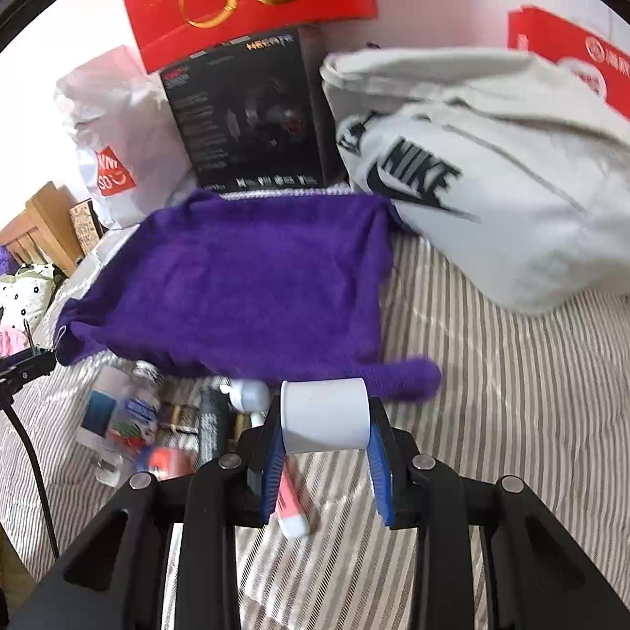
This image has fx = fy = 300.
What gripper opening do I need for the small white roll at [324, 416]? Give it in m. Return JSON.
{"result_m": 0.031}

I want to know how far the purple towel at [268, 290] is from the camera. Give it in m. Return JSON.
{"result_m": 0.269}

Straight-line distance, the purple towel at [268, 290] to the small white roll at [324, 416]? Give it in m. Return JSON.
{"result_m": 0.188}

